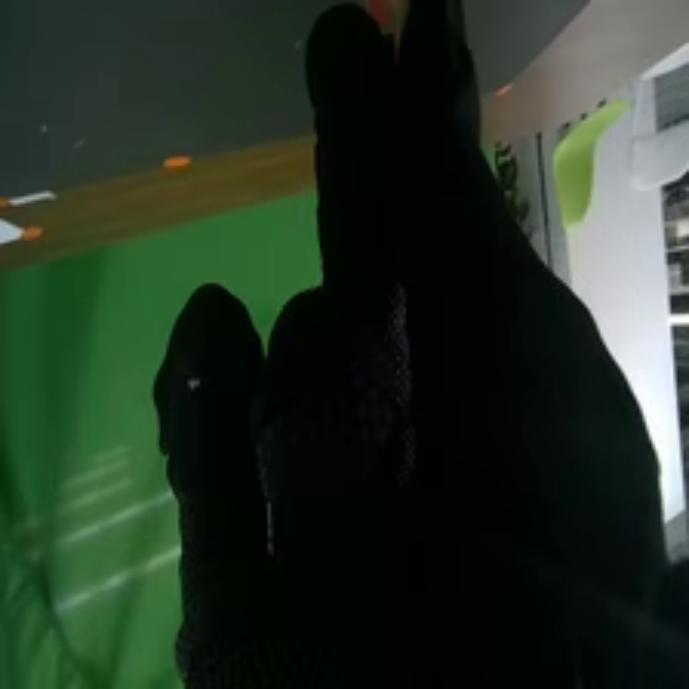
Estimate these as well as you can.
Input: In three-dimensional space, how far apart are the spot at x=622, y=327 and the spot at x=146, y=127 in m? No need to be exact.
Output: ~3.56 m
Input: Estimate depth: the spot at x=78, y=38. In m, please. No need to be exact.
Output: Roughly 0.15 m.
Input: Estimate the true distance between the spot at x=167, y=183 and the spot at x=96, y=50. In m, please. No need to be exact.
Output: They're about 0.13 m apart.
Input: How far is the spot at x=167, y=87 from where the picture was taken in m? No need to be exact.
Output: It's 0.20 m away.
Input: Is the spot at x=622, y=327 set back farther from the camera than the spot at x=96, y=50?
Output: Yes.
